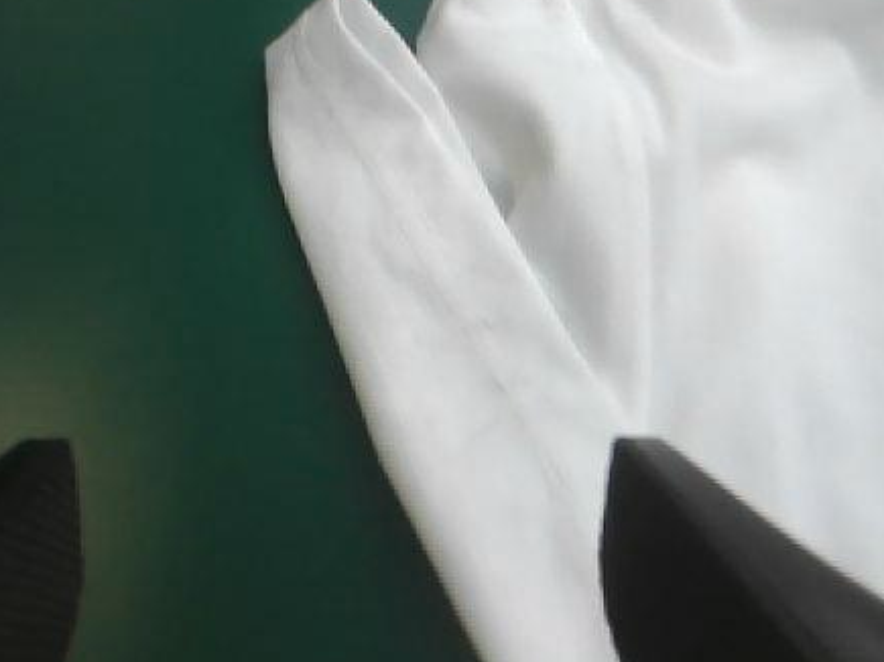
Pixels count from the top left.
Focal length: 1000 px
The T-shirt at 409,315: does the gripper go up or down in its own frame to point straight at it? down
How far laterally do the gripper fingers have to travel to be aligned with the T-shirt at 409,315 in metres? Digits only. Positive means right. 0.018
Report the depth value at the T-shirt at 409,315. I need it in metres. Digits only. 0.258
